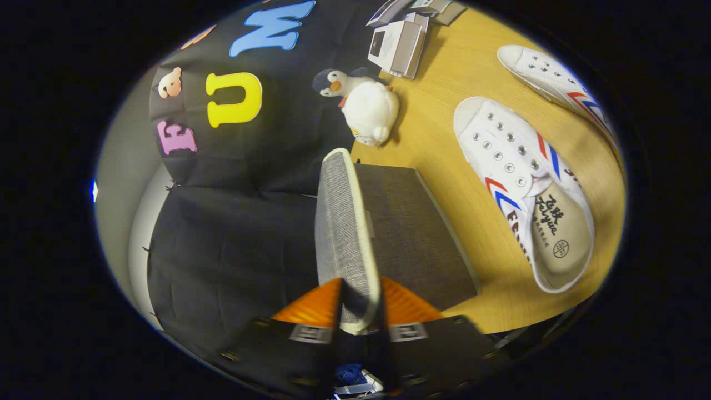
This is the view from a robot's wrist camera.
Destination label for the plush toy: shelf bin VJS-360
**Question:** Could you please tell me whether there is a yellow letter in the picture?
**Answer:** Yes, there is.

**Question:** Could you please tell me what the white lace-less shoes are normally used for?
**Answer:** They are normally worn on the feet for walking or sport.

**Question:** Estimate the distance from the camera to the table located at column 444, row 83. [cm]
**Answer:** 22.5

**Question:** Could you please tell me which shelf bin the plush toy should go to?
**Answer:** The plush toy should go to shelf bin VJS-360.

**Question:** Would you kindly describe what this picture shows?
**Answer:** A gripper with orange fingers is at a grey fabric-covered object beside a wooden surface holding white shoes and a plush penguin, with colourful letters on black fabric nearby.

